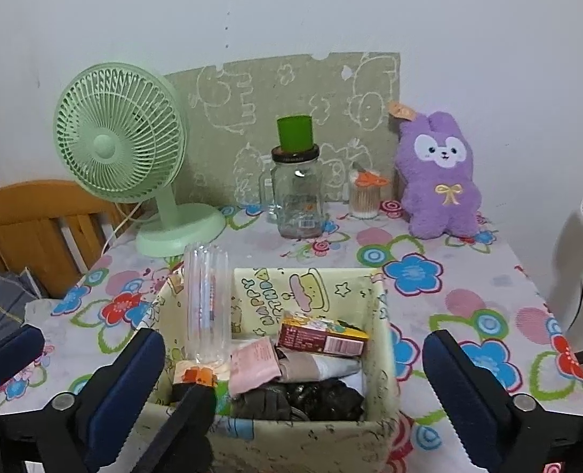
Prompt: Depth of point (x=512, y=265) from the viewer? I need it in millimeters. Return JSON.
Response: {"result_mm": 405}

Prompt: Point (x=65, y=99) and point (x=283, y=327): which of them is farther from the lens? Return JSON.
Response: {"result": "point (x=65, y=99)"}

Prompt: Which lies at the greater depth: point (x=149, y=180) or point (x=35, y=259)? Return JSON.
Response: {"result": "point (x=35, y=259)"}

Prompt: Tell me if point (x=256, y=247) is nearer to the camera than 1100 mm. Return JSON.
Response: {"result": true}

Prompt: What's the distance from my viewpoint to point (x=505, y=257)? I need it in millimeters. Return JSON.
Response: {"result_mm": 423}

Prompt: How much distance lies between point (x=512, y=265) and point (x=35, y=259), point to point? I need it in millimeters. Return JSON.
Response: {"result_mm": 1190}

